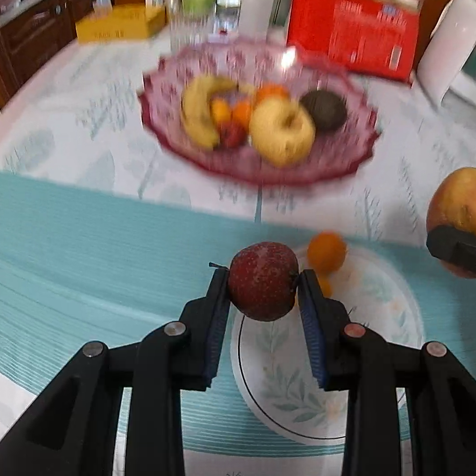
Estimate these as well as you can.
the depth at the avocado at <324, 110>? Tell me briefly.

Roughly 28.6 cm from the viewpoint.

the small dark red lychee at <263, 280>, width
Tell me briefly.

I'd estimate 2.7 cm.

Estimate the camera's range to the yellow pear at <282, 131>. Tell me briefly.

Approximately 26.3 cm.

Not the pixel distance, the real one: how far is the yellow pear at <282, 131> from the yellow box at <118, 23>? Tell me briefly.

~44.3 cm

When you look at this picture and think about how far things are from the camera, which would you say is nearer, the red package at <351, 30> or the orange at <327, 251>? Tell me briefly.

The orange is in front.

